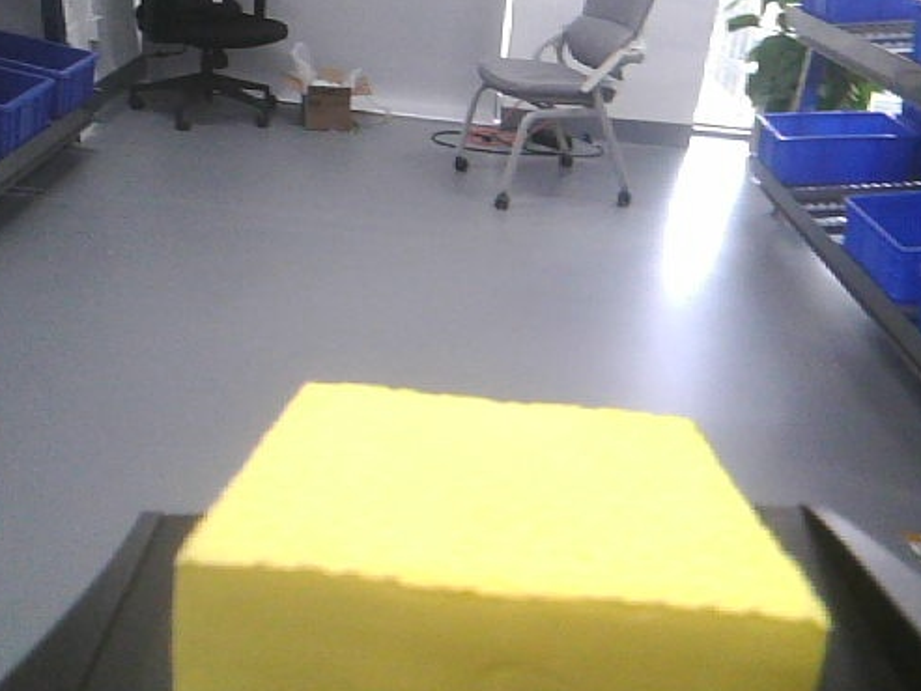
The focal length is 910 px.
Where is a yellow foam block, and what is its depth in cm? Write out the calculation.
Location: (447, 598)
Edges: (176, 592), (809, 592)
Span in the image = 809 − 176 = 633 px
Actual span ≈ 5.2 cm
Depth = focal length × actual span / span in the image = 910 × 5.2 / 633 = 7.5 cm
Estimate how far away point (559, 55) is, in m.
3.610
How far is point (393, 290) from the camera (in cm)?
254.2
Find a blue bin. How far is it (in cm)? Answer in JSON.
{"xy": [878, 239], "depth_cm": 228.7}
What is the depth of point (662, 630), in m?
0.073
